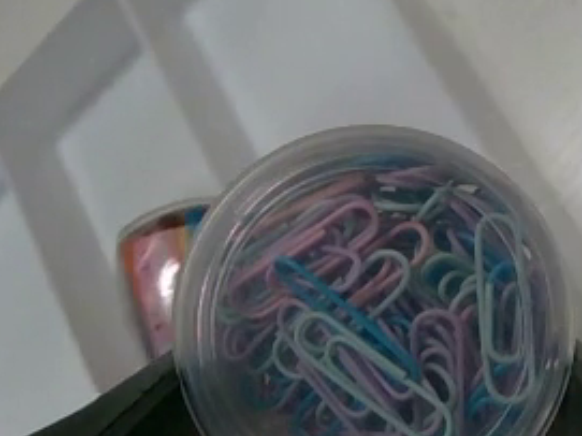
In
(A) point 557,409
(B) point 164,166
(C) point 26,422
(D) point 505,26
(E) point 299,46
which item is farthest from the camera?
(C) point 26,422

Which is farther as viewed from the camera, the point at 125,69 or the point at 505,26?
the point at 125,69

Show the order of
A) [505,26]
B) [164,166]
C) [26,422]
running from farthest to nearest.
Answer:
[26,422], [164,166], [505,26]

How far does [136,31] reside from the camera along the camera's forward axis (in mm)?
322

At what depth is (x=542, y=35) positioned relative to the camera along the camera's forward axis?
0.248 meters

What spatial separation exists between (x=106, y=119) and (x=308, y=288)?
0.239 metres

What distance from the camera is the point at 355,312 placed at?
4.98 inches

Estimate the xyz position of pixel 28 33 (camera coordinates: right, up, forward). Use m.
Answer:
(-0.112, 0.080, 0.390)

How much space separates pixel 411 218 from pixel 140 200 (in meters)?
0.222

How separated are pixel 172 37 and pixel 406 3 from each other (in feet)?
0.317

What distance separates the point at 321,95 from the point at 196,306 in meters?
0.171

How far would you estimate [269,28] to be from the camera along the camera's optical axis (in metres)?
0.305

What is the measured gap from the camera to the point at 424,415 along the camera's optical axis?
12.1cm

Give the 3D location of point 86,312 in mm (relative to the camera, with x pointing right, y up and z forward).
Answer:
(-79, -38, 348)

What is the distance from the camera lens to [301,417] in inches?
4.93

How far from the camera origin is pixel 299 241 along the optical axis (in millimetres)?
130

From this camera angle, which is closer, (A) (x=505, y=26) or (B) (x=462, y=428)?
(B) (x=462, y=428)

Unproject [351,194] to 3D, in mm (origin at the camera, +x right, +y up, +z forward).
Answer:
(9, 4, 130)

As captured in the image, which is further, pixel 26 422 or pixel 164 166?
pixel 26 422

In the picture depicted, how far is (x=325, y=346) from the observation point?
12.6cm

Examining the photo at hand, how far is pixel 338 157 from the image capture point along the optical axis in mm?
130

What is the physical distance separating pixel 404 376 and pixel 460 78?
0.514 feet

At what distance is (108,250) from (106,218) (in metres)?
0.013
